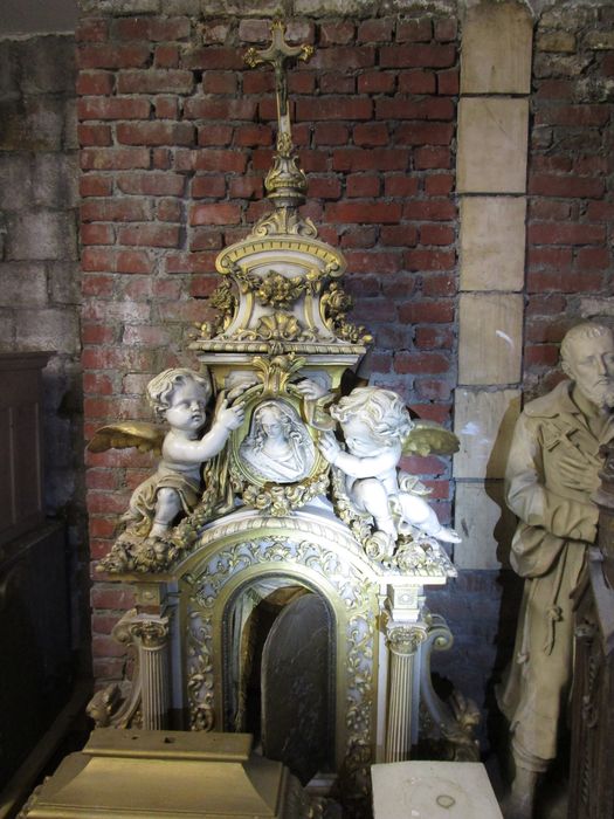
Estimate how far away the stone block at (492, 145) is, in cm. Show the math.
Edge pixels: (492, 96), (492, 193)
Physical size ≈ 35.5 cm
Size in pixels = 193 - 96 = 97 px
Focal length ≈ 640 px
Depth = focal length * physical size / size in pixels = 640 * 35.5 / 97 = 234.2 cm
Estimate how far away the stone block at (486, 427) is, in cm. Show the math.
Edge pixels: (483, 390), (483, 480)
Physical size ≈ 34.2 cm
Size in pixels = 480 - 390 = 90 px
Depth = focal length * physical size / size in pixels = 640 * 34.2 / 90 = 243.2 cm
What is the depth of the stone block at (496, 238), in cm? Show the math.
Edge pixels: (492, 196), (492, 291)
Physical size ≈ 35.3 cm
Size in pixels = 291 - 196 = 95 px
Depth = focal length * physical size / size in pixels = 640 * 35.3 / 95 = 237.8 cm
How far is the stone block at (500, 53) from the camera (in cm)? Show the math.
Edge pixels: (496, 2), (496, 94)
Physical size ≈ 33.1 cm
Size in pixels = 94 - 2 = 92 px
Depth = focal length * physical size / size in pixels = 640 * 33.1 / 92 = 230.3 cm
